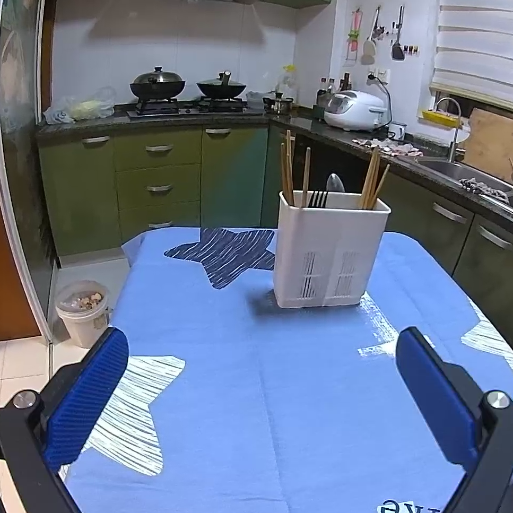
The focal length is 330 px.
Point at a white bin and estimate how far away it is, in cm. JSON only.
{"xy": [324, 248], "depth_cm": 41.5}
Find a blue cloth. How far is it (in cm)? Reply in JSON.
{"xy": [260, 434], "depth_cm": 28.0}
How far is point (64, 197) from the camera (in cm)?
146.6
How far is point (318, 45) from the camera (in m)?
1.937
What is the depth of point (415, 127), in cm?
152.1
